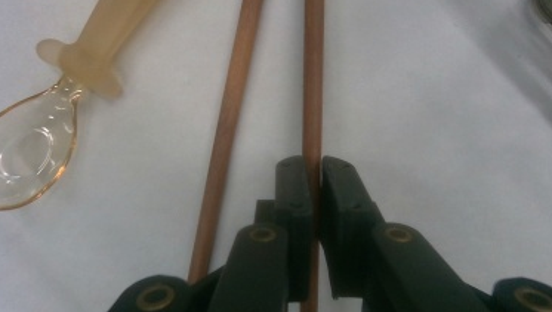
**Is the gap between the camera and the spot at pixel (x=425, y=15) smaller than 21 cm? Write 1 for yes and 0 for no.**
1

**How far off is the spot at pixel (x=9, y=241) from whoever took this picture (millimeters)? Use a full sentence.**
Seen from the camera, the spot at pixel (x=9, y=241) lies at a depth of 122 mm.

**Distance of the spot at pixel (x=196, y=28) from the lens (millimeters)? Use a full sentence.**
In camera coordinates, the spot at pixel (x=196, y=28) has a depth of 124 mm.

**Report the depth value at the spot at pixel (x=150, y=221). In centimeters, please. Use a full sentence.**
Along the camera's viewing axis, the spot at pixel (x=150, y=221) is 12.2 cm out.

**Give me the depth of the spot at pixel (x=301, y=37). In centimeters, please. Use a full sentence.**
The spot at pixel (x=301, y=37) has a depth from the camera of 12.4 cm.

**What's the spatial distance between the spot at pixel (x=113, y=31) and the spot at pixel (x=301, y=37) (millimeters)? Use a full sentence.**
The Euclidean distance from the spot at pixel (x=113, y=31) to the spot at pixel (x=301, y=37) measures 67 mm.

